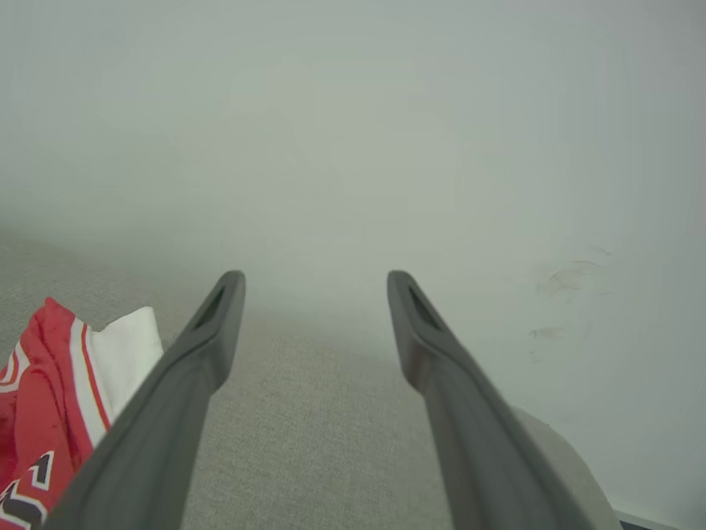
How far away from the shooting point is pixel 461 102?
470mm

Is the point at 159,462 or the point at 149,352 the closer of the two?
the point at 159,462

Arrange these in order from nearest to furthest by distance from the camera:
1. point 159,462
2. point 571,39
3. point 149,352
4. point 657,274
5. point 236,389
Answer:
point 159,462 < point 149,352 < point 236,389 < point 571,39 < point 657,274

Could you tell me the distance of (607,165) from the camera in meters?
0.483

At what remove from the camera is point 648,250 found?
521 millimetres

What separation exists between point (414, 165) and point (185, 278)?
1.398ft

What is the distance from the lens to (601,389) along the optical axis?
2.023 ft

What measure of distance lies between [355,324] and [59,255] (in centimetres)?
43.4

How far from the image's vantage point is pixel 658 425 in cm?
63.5

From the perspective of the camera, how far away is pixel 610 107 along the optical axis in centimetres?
45.7

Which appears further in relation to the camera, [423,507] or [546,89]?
[546,89]

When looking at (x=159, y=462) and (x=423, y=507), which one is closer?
(x=159, y=462)

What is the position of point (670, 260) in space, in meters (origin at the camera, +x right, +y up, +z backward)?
(0.434, 0.006, -0.524)

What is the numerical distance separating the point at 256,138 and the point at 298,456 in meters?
0.419

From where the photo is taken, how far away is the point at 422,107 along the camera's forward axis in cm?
47.6

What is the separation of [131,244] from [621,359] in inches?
32.73

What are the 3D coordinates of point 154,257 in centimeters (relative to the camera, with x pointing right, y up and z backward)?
(-35.4, 1.4, -60.1)

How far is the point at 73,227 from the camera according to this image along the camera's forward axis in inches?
23.46

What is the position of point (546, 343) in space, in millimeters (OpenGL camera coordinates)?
(300, -122, -592)

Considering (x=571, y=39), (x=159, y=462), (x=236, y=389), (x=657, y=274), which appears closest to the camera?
(x=159, y=462)

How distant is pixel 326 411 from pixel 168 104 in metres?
0.481

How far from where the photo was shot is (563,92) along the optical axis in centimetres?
45.6
